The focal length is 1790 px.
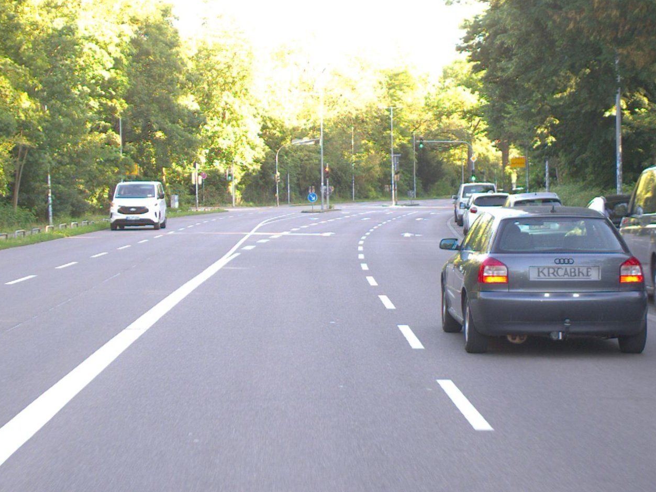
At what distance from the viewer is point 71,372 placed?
1516 centimetres

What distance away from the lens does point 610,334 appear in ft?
52.0

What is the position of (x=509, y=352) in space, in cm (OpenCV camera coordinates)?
(164, 96, 1623)

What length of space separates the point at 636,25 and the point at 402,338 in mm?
18989

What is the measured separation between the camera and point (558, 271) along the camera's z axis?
15801mm

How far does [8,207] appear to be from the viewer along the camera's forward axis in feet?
255

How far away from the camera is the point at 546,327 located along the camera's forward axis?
15838 mm

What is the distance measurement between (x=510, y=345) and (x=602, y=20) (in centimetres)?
2107

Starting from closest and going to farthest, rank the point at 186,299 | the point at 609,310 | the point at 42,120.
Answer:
1. the point at 609,310
2. the point at 186,299
3. the point at 42,120

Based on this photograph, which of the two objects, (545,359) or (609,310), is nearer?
(609,310)

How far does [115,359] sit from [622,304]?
4583 mm

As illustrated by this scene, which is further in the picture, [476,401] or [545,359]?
[545,359]

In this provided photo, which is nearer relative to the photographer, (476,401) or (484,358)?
(476,401)

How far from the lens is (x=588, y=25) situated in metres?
37.1

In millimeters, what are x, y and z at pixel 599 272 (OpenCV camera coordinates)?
(2370, 230, 15743)

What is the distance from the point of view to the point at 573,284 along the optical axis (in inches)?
621

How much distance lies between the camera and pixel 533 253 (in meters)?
16.5

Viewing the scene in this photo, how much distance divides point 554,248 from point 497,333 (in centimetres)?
238

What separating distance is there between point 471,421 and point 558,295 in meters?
3.78

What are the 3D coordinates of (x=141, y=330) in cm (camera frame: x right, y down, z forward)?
(-206, 92, 1979)

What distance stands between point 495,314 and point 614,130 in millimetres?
46583

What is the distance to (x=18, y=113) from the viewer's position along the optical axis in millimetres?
58925

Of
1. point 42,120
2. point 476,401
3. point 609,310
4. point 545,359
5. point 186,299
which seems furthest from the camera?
point 42,120
